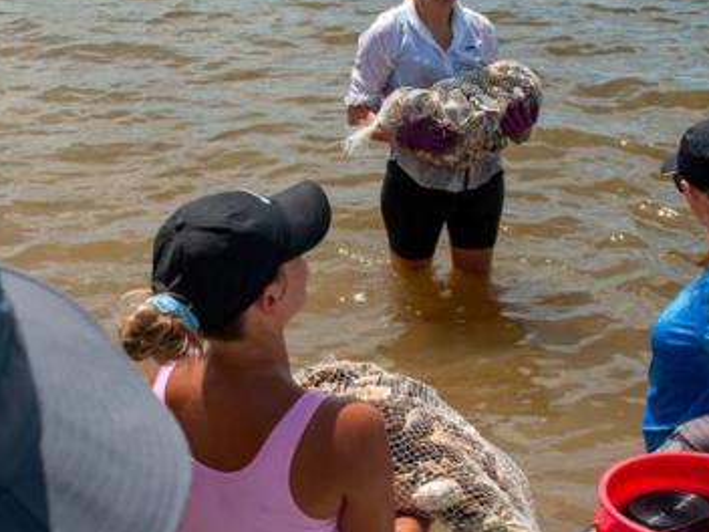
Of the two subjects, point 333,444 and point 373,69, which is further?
point 373,69

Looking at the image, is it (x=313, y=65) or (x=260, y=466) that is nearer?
(x=260, y=466)

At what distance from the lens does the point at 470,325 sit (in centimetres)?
692

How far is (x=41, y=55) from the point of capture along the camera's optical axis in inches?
462

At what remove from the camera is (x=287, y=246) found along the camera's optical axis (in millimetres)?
2883

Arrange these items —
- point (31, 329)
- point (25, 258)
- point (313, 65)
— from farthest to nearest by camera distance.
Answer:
point (313, 65)
point (25, 258)
point (31, 329)

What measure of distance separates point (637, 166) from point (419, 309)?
2.64 m

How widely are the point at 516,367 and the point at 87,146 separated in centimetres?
419

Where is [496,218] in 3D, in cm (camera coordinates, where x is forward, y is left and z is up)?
(675, -70, 23)

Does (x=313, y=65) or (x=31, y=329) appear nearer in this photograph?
(x=31, y=329)

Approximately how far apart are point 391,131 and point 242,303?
3292 millimetres

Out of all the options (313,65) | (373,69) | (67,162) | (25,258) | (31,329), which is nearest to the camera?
(31,329)

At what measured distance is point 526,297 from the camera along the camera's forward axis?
726cm

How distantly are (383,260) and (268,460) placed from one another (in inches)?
193

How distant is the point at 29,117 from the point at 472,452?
24.6 feet

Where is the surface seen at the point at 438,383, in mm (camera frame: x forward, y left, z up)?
(6427, -389, -551)

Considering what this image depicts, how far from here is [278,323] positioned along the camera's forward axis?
290 centimetres

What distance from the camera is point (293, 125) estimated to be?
32.4ft

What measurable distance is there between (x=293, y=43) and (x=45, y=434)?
10.9m

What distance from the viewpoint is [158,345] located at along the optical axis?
113 inches

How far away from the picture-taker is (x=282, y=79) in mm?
10955

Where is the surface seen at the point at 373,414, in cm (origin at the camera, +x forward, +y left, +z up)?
(281, -4, -30)

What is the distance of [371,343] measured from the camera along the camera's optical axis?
6828 millimetres
